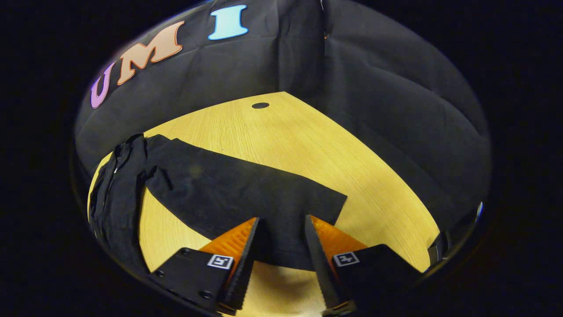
Measured from the camera, pixel (329,110) is 0.736 m away.
Comparing pixel (232,248) and pixel (210,236), the more distant object is pixel (210,236).
Pixel (268,170) and the yellow wooden table at (308,149) are 0.080 m apart.
Of the two, the yellow wooden table at (308,149) and pixel (268,170), the farther is the yellow wooden table at (308,149).
Between pixel (254,159) and pixel (275,112), the more distant from the lens is pixel (275,112).
The estimated depth of pixel (176,176) from the camera is 0.199 m.
The direct distance between pixel (254,159) and pixel (232,248) works out to 0.159 m.
In the real scene, pixel (176,176) and pixel (210,236) are separated by 0.136 m, point to point.
